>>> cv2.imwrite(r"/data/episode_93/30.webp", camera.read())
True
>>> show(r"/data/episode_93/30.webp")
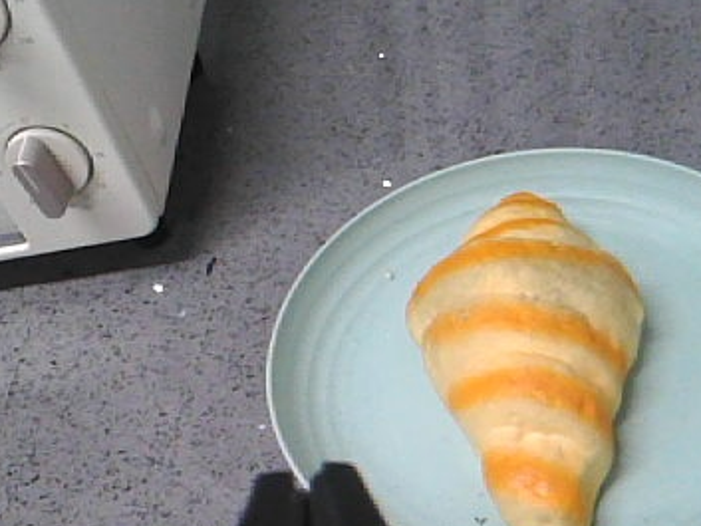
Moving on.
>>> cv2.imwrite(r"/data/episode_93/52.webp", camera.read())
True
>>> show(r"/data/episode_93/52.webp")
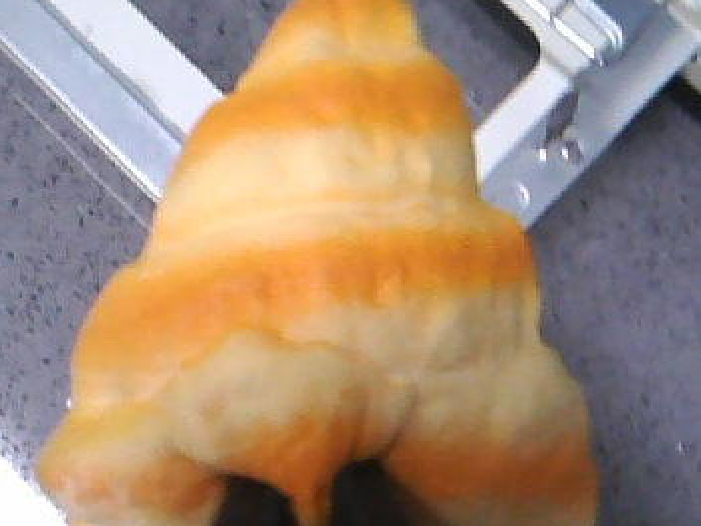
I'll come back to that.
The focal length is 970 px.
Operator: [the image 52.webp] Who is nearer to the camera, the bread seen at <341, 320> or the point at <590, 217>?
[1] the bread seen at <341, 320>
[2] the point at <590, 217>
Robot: 1
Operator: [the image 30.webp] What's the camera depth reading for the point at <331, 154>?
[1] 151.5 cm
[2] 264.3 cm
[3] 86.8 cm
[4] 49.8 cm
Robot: 4
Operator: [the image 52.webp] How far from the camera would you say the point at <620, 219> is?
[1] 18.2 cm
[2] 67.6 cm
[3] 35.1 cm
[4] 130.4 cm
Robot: 3
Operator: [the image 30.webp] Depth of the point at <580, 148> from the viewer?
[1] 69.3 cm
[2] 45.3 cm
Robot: 2
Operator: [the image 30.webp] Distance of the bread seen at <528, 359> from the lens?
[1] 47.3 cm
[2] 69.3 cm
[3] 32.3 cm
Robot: 3
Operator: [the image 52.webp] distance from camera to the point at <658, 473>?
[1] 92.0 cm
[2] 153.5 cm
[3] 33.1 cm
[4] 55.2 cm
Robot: 3
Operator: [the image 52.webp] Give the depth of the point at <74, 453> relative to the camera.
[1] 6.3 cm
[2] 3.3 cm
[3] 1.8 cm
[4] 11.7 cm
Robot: 4
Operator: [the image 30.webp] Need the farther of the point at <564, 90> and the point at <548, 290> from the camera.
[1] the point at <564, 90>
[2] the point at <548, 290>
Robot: 1
